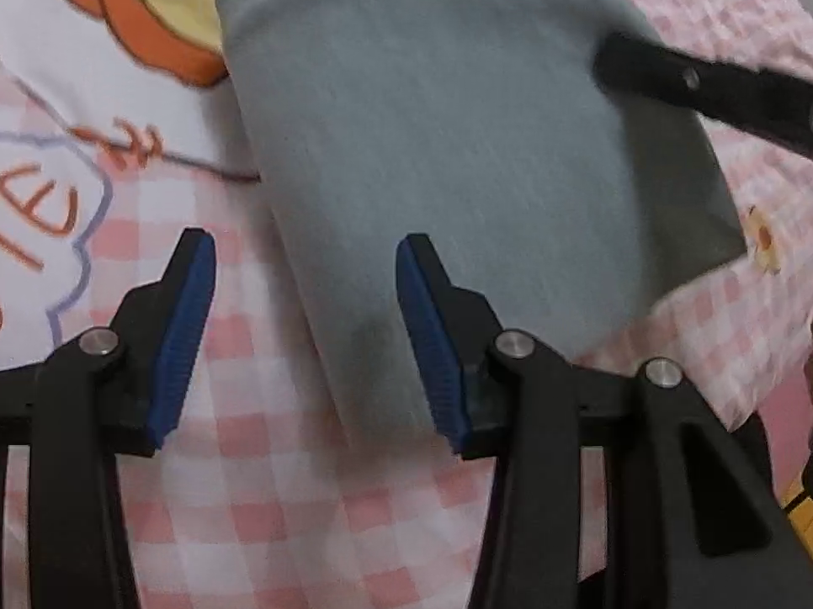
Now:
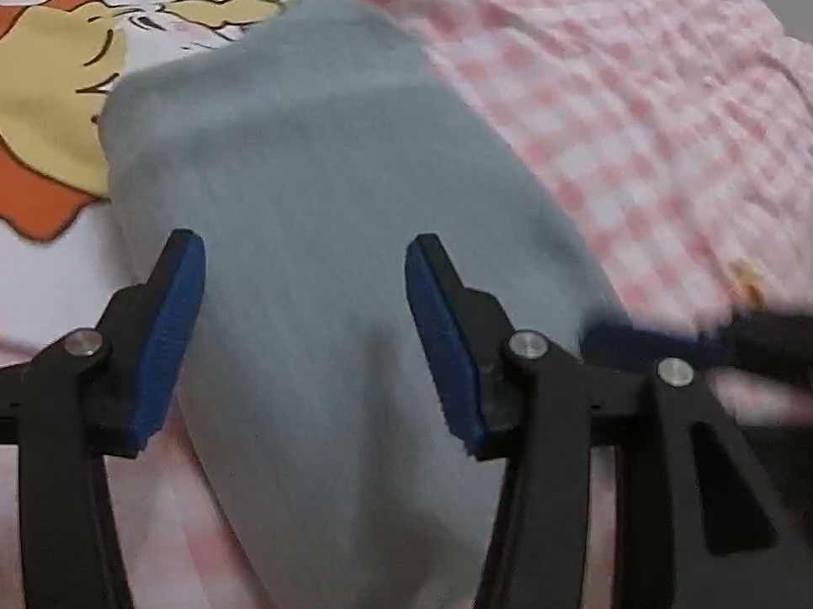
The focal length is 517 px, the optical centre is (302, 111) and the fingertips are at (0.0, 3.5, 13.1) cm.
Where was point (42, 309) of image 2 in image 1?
[204, 134]
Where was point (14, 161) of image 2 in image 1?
[170, 33]
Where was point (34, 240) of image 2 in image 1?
[196, 86]
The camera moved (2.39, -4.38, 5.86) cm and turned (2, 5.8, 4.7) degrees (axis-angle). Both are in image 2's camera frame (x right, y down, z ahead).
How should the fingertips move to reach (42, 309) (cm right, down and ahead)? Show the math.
In image 1: (204, 134)
Lens distortion: too large to triangulate
Depth: about 14.5 cm
Right of the camera: about -8.5 cm
Down from the camera: about 6.5 cm
Offset = (right, down, depth) - fingertips = (-8.5, 6.5, 14.5) - (0.0, 3.5, 13.1) = (-8.5, 3.0, 1.4) cm
Between the fingers? no
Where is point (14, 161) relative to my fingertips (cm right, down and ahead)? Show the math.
In image 1: (170, 33)
Lens distortion: too large to triangulate
Depth: about 18.6 cm
Right of the camera: about -11.7 cm
Down from the camera: about 2.0 cm
Offset = (right, down, depth) - fingertips = (-11.7, 2.0, 18.6) - (0.0, 3.5, 13.1) = (-11.7, -1.5, 5.5) cm
Between the fingers? no
